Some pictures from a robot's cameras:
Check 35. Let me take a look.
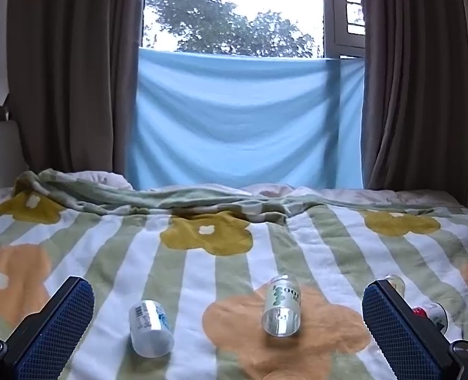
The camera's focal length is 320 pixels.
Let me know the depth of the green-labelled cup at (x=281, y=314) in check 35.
466 millimeters
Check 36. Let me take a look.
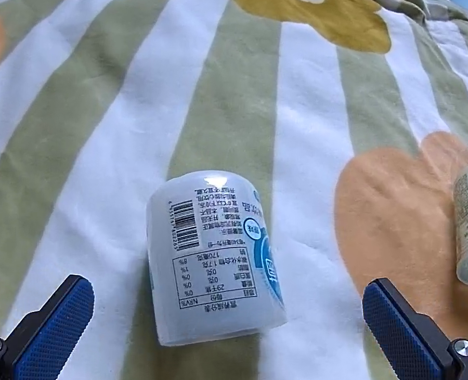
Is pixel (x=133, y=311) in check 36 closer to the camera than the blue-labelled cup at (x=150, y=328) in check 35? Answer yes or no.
yes
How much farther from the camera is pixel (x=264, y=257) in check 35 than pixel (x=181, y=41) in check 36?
441 millimeters
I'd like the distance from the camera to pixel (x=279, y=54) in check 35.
1386 millimeters
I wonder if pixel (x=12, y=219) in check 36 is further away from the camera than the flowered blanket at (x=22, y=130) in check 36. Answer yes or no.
no
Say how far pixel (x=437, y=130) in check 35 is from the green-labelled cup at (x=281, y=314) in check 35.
1277 millimeters
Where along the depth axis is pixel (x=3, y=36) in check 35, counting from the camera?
1015 millimeters
